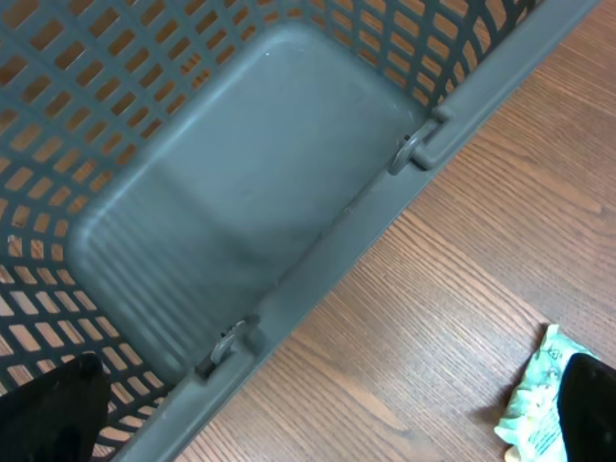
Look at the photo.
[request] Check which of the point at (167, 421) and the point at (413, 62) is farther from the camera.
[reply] The point at (413, 62) is deeper.
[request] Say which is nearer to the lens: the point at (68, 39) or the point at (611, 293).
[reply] Pretty sure it's the point at (68, 39).
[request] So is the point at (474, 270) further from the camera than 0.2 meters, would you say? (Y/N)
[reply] Y
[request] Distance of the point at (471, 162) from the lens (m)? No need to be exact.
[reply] That's 0.43 meters.
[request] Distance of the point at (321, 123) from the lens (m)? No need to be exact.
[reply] Roughly 0.44 meters.
